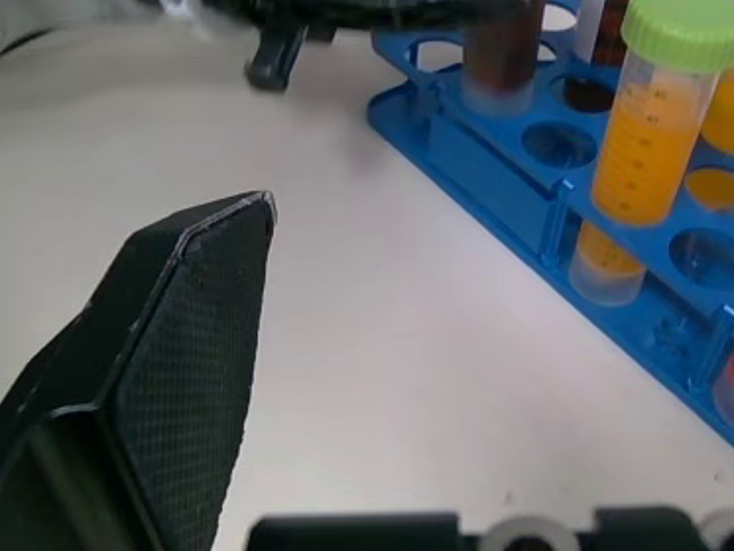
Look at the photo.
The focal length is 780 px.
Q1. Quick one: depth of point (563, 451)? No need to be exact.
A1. 25 cm.

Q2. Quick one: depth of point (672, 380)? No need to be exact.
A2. 26 cm.

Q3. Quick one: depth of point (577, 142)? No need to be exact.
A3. 28 cm.

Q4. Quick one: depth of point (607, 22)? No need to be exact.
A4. 29 cm.

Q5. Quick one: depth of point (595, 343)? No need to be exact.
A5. 27 cm.

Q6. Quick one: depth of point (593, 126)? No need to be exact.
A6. 28 cm.

